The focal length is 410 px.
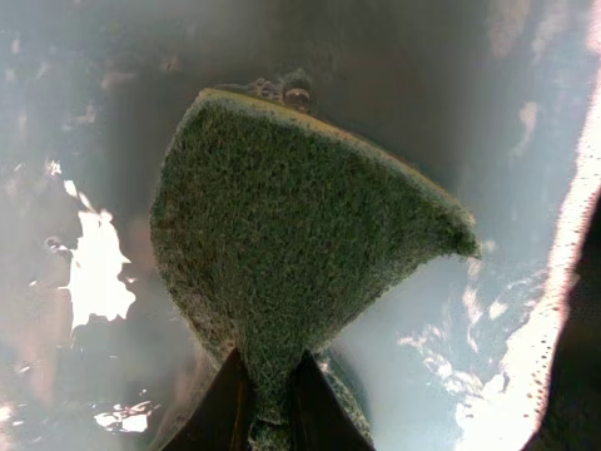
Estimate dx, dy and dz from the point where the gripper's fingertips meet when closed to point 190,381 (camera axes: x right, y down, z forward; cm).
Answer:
(-2.1, 0.8, 1.2)

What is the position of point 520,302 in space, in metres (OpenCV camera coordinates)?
(0.058, 0.020, 0.111)

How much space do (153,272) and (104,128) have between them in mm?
35

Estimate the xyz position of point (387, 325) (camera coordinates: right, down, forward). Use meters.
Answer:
(0.022, 0.026, 0.107)

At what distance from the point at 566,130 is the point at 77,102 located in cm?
11.1

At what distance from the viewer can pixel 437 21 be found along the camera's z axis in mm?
89

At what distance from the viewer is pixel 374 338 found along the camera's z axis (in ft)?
0.35

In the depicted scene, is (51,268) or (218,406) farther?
(51,268)

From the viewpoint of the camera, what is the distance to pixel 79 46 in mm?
82

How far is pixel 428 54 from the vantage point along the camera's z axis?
0.294ft

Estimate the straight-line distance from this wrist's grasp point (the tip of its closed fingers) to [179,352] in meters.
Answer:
0.03

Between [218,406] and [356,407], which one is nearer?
[218,406]

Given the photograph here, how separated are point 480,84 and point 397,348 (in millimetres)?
68

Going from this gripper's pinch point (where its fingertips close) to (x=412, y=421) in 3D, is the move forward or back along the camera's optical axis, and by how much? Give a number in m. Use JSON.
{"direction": "forward", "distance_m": 0.022}

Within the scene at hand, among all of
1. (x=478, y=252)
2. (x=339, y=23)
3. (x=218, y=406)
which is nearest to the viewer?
(x=218, y=406)

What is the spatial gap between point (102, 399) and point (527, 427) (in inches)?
4.65

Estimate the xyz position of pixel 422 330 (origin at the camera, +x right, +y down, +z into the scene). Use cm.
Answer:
(3.2, 2.8, 11.0)

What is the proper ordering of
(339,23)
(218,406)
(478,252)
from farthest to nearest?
(478,252) > (339,23) > (218,406)

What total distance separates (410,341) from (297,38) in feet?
0.26

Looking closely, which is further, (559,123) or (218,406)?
(559,123)

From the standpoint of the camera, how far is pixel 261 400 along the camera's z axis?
8.3cm

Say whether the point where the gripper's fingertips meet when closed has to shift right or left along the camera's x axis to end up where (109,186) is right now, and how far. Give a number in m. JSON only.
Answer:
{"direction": "left", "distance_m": 0.036}

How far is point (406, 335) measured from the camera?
11.0 cm

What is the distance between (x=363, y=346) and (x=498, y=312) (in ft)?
0.12

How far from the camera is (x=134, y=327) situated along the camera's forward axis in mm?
101

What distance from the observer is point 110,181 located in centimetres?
9.0

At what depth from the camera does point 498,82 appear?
0.09m
